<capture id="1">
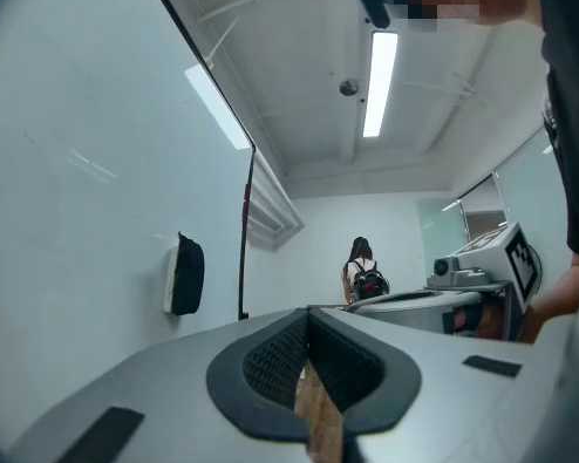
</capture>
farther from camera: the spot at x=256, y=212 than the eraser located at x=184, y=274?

yes

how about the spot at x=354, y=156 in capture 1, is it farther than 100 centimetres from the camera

yes

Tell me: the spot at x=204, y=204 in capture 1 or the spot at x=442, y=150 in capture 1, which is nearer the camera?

the spot at x=204, y=204 in capture 1

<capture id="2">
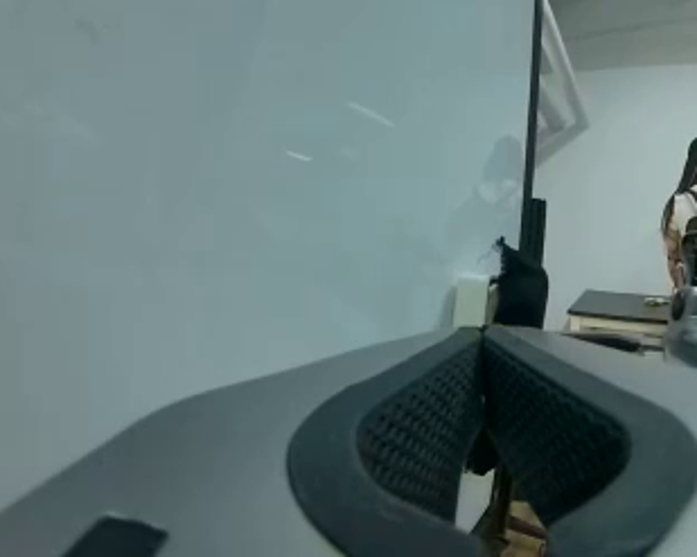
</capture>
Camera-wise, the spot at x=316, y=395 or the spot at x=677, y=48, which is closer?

the spot at x=316, y=395

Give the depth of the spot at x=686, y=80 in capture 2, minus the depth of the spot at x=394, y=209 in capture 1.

-127 centimetres

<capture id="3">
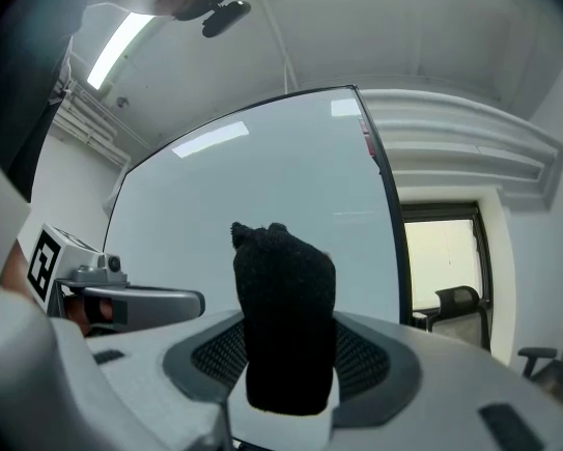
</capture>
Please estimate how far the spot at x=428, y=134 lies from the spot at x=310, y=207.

116 centimetres

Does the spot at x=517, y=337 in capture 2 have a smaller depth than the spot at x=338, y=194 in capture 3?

yes

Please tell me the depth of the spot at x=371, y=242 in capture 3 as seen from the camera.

24 centimetres

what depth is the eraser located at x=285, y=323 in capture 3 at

8 centimetres

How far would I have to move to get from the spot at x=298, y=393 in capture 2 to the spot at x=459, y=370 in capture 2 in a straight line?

5 centimetres

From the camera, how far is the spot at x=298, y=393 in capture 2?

9 centimetres

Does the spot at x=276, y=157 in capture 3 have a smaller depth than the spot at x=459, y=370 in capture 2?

no

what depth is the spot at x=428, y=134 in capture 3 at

71 centimetres

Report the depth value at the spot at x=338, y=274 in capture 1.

261 centimetres

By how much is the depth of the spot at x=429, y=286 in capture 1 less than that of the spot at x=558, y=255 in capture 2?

207 centimetres

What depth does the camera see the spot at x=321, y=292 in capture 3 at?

8 centimetres

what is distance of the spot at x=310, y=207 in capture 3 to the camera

29 centimetres

